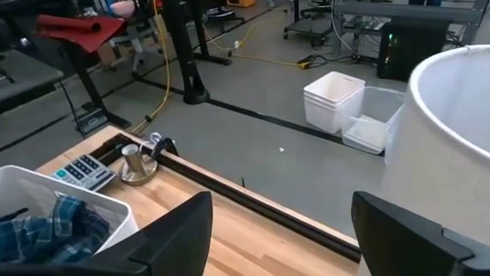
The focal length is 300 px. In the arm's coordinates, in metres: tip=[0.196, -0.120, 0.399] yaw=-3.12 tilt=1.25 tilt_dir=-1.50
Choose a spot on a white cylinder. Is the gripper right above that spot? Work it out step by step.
White cylinder: at (463, 178)
Spot straight below the gripper: below the picture
Error right in the picture ≈ 0.078 m
Error up in the picture ≈ 0.020 m
Picture right, in the arm's axes = (cos(yaw), sin(yaw)) = (cos(-3.12), sin(-3.12)) = (-1.000, -0.022)
Picture up, in the arm's axes = (-sin(yaw), cos(yaw)) = (0.022, -1.000)
Move = error right · picture right + error up · picture up = 0.078 · (-1.000, -0.022) + 0.020 · (0.022, -1.000) = (-0.078, -0.022) m
New position = tip + move = (0.196, -0.120) + (-0.078, -0.022) = (0.118, -0.142) m
Distance to move = √((-0.078)² + (-0.022)²) = 0.081 m
Lined up (within 0.02 m)? 0.081 ≥ 0.02, so no
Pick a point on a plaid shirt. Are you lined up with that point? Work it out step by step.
Plaid shirt: at (59, 238)
Spot straight below the gripper: below the picture
Error right in the picture ≈ -0.292 m
Error up in the picture ≈ 0.148 m
Picture right, in the arm's axes = (cos(yaw), sin(yaw)) = (cos(-3.12), sin(-3.12)) = (-1.000, -0.022)
Picture up, in the arm's axes = (-sin(yaw), cos(yaw)) = (0.022, -1.000)
Move = error right · picture right + error up · picture up = -0.292 · (-1.000, -0.022) + 0.148 · (0.022, -1.000) = (0.295, -0.142) m
New position = tip + move = (0.196, -0.120) + (0.295, -0.142) = (0.491, -0.262) m
Distance to move = √(0.295² + (-0.142)²) = 0.327 m
Lined up (within 0.02 m)? 0.327 ≥ 0.02, so no
